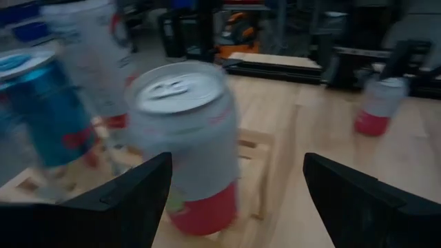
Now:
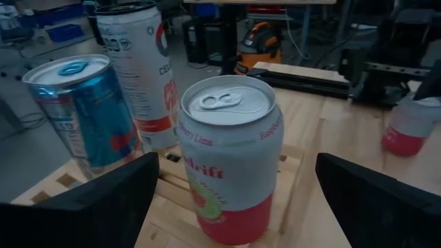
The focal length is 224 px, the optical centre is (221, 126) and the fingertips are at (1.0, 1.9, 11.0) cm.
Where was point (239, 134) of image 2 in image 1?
[187, 121]
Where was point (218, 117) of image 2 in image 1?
[164, 105]
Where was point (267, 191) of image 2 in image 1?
[228, 178]
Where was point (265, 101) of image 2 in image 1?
[215, 86]
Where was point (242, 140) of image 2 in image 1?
[190, 127]
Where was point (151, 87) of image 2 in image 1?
[110, 81]
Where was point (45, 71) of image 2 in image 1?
out of view
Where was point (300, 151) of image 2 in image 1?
[271, 137]
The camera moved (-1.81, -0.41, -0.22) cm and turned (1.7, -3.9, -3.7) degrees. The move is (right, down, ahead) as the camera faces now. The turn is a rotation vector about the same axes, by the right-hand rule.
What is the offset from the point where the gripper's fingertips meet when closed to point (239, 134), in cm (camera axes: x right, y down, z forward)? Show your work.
Match in image 1: (187, 121)
Lens distortion: small
Corrected for the turn = (187, 121) rotated by (-1.7, 3.9, 3.7) degrees = (203, 126)
Parallax in x = 203 − 239 = -36 px
Pixels from centre = 203 − 221 = -18 px
Depth = (focal length × move right − pixels from centre × move ahead) / parallax = (224 × (-1.81) − (-18) × (-0.22)) / (-36) = (-405.44 − 3.96) / (-36) = -409.4 / (-36) = 11.4 cm
Right of the camera = (x − centre x) × depth / focal length = (239 − 221) × 11.4 / 224 = 0.9 cm
Down from the camera = (y − centre y) × depth / focal length = (134 − 126) × 11.4 / 224 = 0.4 cm
From the fingertips = (right, down, depth) − fingertips = (0.9, 0.4, 11.4) − (1.0, 1.9, 11.0) = (-0.1, -1.5, 0.4) cm
Is that point where the fingertips would close? maybe
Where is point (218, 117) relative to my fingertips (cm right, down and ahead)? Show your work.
Match in image 1: (164, 105)
Lens distortion: small
Corrected for the turn = (164, 105) rotated by (-1.7, 3.9, 3.7) degrees = (181, 109)
Parallax in x = 181 − 218 = -37 px
Pixels from centre = 181 − 221 = -40 px
Depth = (focal length × move right − pixels from centre × move ahead) / parallax = (224 × (-1.81) − (-40) × (-0.22)) / (-37) = (-405.44 − 8.8) / (-37) = -414.24 / (-37) = 11.2 cm
Right of the camera = (x − centre x) × depth / focal length = (218 − 221) × 11.2 / 224 = -0.1 cm
Down from the camera = (y − centre y) × depth / focal length = (117 − 126) × 11.2 / 224 = -0.5 cm
From the fingertips = (right, down, depth) − fingertips = (-0.1, -0.5, 11.2) − (1.0, 1.9, 11.0) = (-1.1, -2.4, 0.2) cm
Is that point where the fingertips would close? no
